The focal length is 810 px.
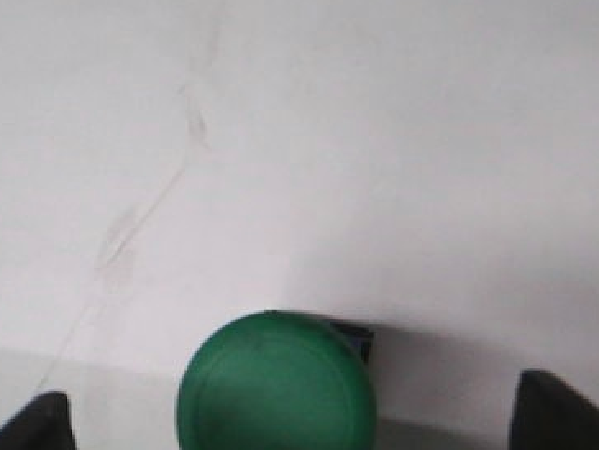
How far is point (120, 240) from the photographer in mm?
243

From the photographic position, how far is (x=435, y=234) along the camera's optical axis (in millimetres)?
234

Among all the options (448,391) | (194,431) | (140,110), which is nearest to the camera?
(194,431)

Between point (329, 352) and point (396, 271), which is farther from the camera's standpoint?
point (396, 271)

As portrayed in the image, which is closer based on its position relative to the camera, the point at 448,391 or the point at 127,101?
the point at 448,391

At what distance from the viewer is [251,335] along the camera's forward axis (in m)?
0.16

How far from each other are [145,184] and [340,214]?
60mm

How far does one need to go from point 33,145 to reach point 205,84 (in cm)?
5.7

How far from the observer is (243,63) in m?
0.25

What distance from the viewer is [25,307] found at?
24.1cm

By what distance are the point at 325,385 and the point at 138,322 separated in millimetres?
98

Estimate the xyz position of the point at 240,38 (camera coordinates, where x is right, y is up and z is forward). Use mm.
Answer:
(-18, 57, 249)

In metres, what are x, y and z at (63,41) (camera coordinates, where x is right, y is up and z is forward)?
(-0.075, 0.058, 0.255)

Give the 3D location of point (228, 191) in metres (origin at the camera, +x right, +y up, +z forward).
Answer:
(-0.021, 0.010, 0.242)

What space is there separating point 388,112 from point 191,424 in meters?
0.12

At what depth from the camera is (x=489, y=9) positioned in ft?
0.79

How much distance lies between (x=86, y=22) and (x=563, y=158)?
0.15 meters

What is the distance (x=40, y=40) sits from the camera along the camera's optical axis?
25.6 centimetres

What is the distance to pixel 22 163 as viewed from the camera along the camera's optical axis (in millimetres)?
250

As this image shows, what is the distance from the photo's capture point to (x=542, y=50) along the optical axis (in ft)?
0.78

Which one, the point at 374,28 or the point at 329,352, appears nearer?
the point at 329,352

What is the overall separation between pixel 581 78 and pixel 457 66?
3.5 centimetres

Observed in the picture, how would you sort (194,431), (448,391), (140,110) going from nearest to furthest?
(194,431)
(448,391)
(140,110)
